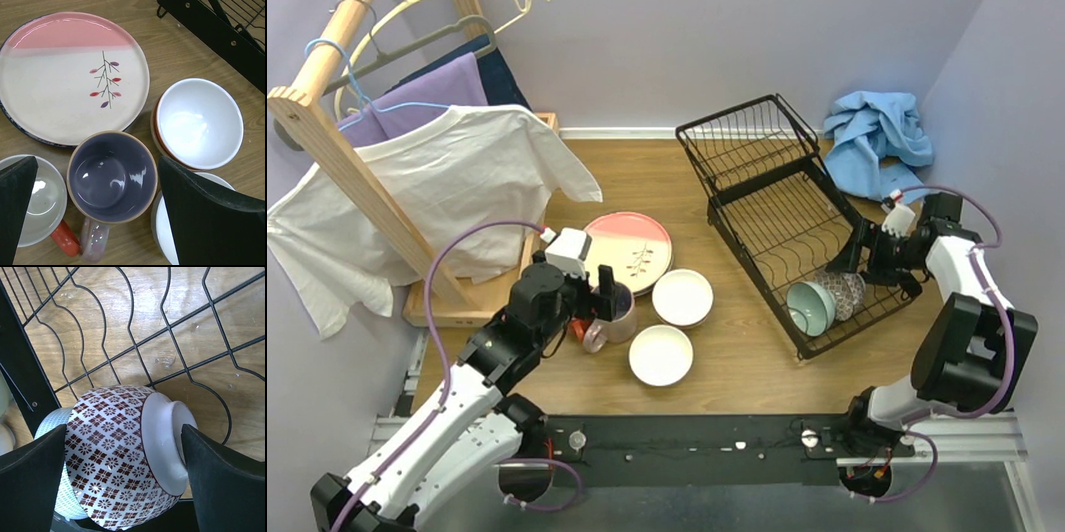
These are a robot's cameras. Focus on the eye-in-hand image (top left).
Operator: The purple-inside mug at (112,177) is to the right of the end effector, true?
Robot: yes
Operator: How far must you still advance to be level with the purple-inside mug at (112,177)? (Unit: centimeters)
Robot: About 7.1 centimeters along the axis.
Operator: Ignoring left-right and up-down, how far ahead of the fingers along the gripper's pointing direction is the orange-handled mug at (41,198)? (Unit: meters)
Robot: 0.037 meters forward.
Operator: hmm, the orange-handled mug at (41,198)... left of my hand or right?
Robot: Easy: left.
